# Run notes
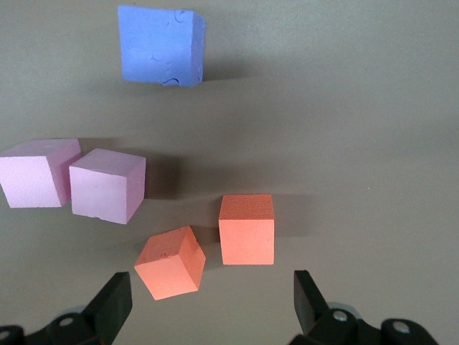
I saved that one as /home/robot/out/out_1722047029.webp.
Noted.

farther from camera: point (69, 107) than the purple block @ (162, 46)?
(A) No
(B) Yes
(B)
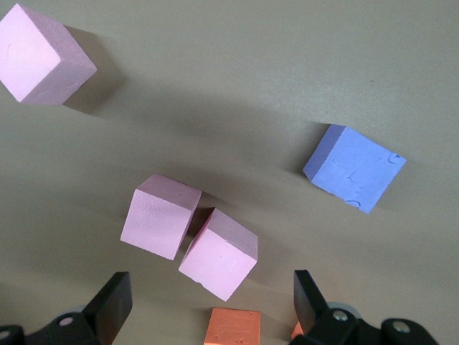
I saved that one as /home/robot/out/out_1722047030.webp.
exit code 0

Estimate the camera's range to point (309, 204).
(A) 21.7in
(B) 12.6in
(B)
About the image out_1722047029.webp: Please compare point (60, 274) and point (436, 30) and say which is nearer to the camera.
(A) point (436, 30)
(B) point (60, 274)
(A)
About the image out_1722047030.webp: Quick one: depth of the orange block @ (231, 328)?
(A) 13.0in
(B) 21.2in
(A)
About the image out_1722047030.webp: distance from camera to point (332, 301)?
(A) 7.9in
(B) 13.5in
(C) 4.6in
(B)
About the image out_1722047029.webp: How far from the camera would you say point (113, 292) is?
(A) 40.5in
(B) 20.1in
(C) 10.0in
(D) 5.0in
(D)
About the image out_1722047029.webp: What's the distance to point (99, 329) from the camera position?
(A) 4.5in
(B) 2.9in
(A)
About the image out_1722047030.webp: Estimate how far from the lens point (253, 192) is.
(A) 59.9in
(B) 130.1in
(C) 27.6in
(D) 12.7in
(D)
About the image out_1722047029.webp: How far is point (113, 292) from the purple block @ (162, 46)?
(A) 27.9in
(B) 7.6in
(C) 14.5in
(B)
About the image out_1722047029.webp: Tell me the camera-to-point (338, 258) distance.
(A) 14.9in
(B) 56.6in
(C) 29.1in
(A)
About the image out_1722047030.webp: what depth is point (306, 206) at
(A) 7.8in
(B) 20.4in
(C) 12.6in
(C)
